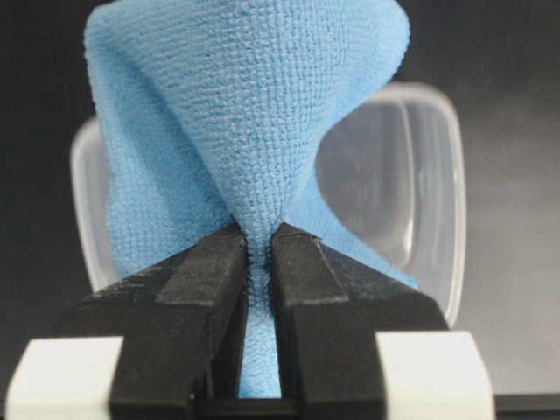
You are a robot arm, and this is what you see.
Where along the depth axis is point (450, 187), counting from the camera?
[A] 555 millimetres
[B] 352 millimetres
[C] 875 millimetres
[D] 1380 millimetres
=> B
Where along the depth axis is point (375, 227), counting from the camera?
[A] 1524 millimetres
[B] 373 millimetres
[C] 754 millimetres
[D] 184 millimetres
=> B
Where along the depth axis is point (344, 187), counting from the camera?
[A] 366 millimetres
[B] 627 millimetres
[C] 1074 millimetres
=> A
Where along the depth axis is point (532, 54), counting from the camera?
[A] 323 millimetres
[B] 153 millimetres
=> A
